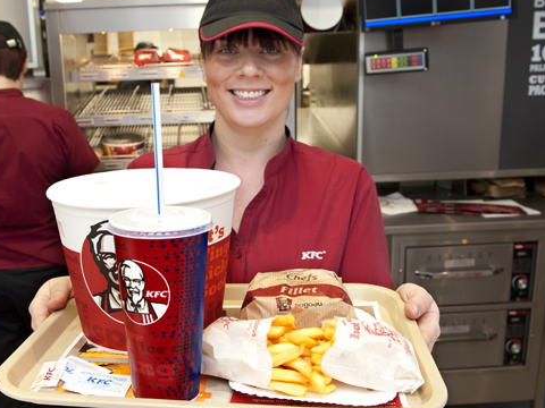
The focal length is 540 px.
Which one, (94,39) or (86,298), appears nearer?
(86,298)

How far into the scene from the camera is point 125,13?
2.63m

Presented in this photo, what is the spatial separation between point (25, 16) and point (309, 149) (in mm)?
2127

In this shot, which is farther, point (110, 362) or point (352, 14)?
point (352, 14)

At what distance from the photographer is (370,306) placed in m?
1.05

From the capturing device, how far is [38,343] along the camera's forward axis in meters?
0.82

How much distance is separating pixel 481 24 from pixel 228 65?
2187mm

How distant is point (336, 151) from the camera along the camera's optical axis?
10.6 feet

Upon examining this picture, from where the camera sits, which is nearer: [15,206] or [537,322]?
[15,206]

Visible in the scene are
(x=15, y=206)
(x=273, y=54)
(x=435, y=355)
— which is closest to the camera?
(x=273, y=54)

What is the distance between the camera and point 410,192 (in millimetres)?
3317

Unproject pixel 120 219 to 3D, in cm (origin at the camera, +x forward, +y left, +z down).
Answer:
(63, 18, 2)

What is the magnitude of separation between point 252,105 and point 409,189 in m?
2.32

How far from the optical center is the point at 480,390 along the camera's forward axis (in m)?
2.84

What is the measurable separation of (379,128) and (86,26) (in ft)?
5.34

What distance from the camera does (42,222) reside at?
6.94ft

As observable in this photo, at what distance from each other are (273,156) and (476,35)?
208 cm

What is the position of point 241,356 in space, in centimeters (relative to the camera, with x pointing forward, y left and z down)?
(73, 4, 21)

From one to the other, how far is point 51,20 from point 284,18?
199 centimetres

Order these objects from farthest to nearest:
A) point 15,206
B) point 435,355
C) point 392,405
point 435,355, point 15,206, point 392,405

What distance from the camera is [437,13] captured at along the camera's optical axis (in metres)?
2.68

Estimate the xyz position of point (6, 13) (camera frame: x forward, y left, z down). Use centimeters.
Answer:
(269, 141, -102)

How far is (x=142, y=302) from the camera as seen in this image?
0.63 m
